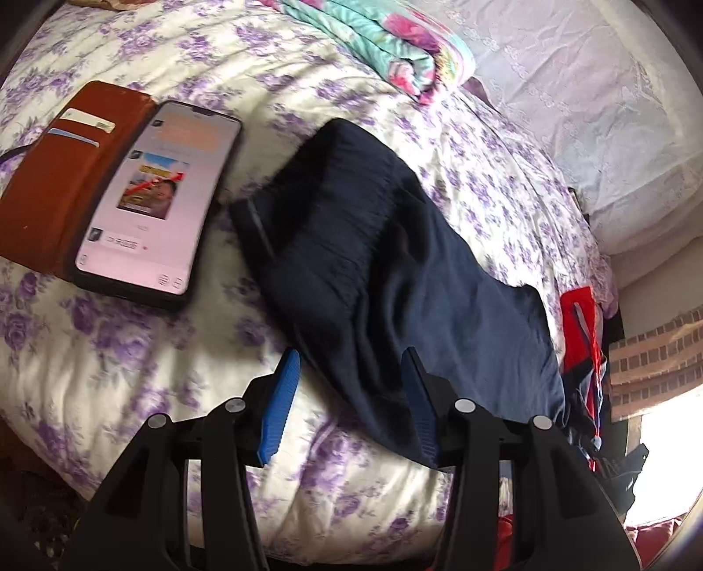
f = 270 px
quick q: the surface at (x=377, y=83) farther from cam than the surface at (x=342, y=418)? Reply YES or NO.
YES

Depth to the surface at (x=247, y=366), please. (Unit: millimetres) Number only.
124

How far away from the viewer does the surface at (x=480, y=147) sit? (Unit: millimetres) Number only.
497

